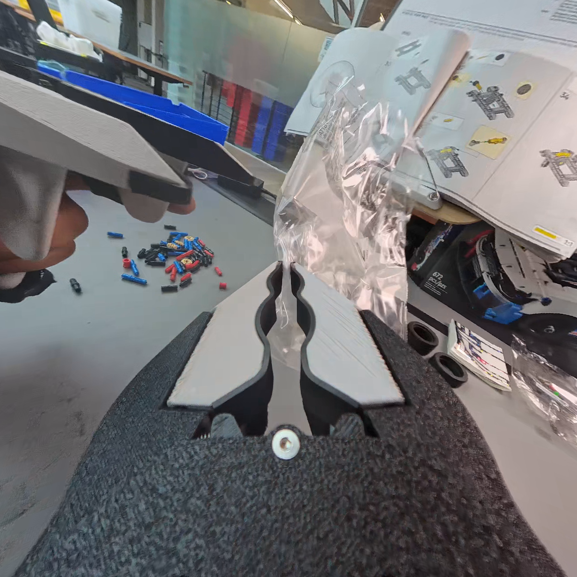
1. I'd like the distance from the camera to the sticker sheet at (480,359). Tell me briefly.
The sticker sheet at (480,359) has a depth from the camera of 34.3 cm.
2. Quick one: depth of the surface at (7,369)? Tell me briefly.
In camera coordinates, the surface at (7,369) has a depth of 16.1 cm.
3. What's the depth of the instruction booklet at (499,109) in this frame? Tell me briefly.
The instruction booklet at (499,109) is at a depth of 31.9 cm.
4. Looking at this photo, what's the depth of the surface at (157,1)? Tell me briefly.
The estimated depth of the surface at (157,1) from the camera is 484.4 cm.
